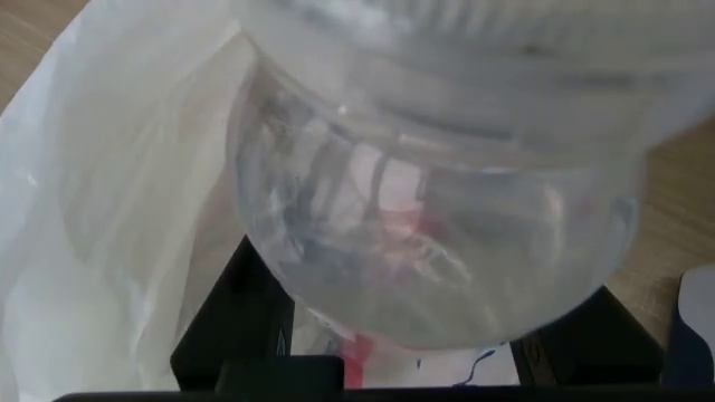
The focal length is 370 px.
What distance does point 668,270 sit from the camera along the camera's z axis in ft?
0.592

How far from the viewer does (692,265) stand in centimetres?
18.0

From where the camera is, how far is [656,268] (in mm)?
182

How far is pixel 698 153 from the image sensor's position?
207mm

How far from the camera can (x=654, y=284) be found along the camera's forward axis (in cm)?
17.9

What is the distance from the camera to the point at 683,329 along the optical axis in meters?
0.168

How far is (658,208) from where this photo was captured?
0.196 metres

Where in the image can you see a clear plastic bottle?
(448, 191)
